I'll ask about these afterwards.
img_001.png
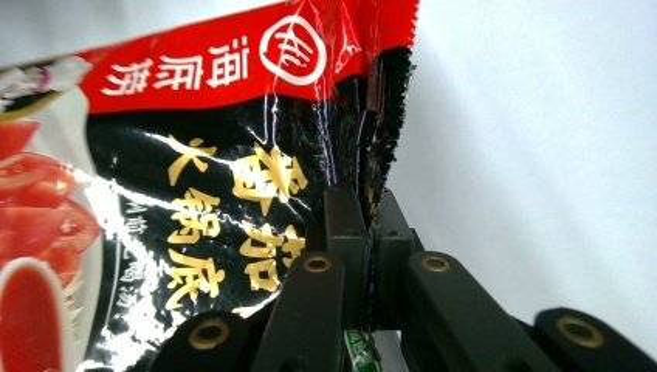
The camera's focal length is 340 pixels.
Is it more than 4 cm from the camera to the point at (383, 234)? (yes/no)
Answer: yes
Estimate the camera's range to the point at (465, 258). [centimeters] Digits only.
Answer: 14.7
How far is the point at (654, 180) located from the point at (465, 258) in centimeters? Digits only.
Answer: 10.1
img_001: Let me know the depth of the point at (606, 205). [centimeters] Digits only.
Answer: 15.5
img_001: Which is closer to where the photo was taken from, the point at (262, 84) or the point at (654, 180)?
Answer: point at (262, 84)
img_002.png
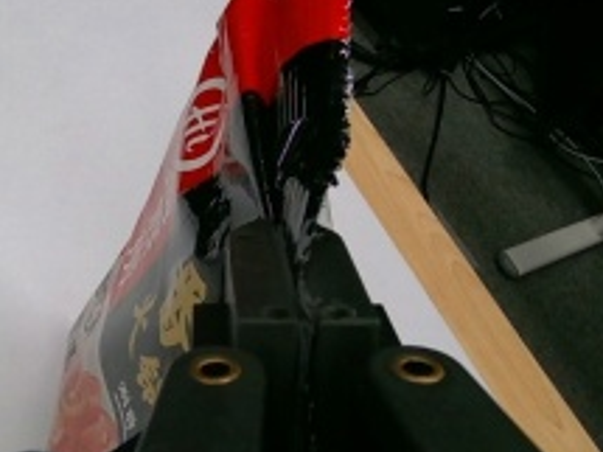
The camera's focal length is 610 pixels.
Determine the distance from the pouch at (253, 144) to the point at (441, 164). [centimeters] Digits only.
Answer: 155.0
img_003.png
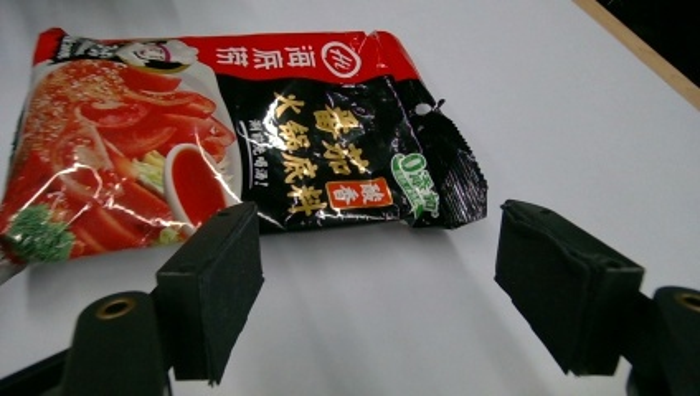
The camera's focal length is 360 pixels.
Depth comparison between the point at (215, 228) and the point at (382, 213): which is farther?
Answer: point at (382, 213)
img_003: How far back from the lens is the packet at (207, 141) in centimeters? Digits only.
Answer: 16.5
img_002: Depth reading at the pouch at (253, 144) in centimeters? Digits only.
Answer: 11.0
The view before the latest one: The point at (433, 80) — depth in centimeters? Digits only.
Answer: 177.4
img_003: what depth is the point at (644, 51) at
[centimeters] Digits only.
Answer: 37.3
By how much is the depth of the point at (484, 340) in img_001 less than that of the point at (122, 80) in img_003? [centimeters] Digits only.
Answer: 12.2
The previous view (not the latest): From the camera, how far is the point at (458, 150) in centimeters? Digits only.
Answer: 166.9
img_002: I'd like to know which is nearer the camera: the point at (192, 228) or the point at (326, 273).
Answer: point at (326, 273)
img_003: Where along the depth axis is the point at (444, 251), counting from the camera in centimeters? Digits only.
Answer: 20.2
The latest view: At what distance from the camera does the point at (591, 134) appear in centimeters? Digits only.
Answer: 26.9
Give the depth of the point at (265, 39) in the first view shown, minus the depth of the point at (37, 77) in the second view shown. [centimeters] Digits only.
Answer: -25.6
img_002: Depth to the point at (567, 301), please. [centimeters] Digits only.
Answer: 155.7
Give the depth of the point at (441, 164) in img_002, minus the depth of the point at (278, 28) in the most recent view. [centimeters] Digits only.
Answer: 134.5
